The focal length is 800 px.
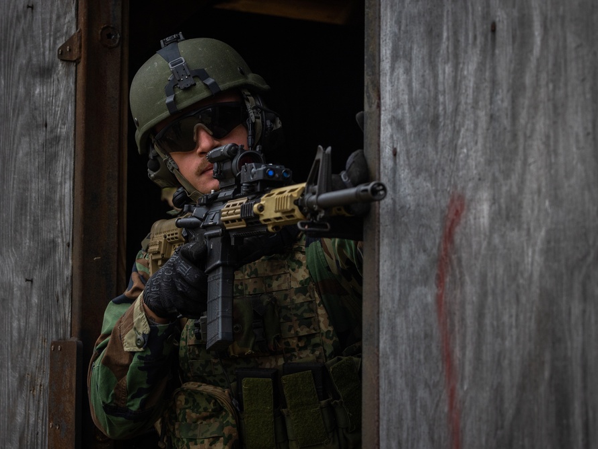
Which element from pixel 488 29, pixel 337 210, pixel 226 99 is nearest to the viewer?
pixel 488 29

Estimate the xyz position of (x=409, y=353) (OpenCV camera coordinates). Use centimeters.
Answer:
(24, 28, 174)

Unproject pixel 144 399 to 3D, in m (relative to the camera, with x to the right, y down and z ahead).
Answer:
(-0.54, 0.61, 2.78)

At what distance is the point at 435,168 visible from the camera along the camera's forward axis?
5.58 feet

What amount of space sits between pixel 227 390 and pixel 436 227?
1.31m

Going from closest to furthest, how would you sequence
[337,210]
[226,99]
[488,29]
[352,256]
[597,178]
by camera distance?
[597,178]
[488,29]
[337,210]
[352,256]
[226,99]

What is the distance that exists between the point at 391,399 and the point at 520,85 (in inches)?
29.4

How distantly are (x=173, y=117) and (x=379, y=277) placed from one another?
4.60 feet

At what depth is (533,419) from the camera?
1.45 meters

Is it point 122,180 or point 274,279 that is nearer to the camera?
point 274,279

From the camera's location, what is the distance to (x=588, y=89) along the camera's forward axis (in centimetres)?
137

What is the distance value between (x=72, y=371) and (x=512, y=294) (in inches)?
80.6

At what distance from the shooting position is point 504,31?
5.10ft

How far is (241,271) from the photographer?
108 inches

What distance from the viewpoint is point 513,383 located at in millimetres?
1491

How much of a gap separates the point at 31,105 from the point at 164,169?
70 centimetres

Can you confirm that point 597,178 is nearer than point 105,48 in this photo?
Yes

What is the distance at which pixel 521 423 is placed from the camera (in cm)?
147

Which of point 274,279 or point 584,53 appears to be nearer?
point 584,53

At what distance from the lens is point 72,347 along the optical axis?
304 cm

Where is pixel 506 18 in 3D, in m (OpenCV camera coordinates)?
(0.40, -0.40, 1.55)

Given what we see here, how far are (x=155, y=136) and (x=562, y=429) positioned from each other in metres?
2.09

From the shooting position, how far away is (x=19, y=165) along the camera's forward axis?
340cm
